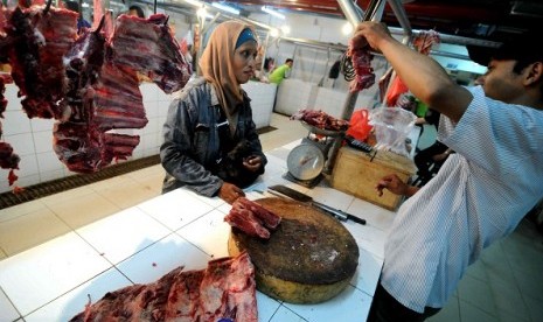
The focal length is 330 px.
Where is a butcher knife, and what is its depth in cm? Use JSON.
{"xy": [312, 202], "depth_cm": 129.1}
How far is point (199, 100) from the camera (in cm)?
126.2
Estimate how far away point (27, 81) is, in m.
0.674
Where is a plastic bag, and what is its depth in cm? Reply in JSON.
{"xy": [391, 128], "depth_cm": 166.7}
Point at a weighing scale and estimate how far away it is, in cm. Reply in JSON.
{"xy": [312, 155], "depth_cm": 148.4}
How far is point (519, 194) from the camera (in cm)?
81.9
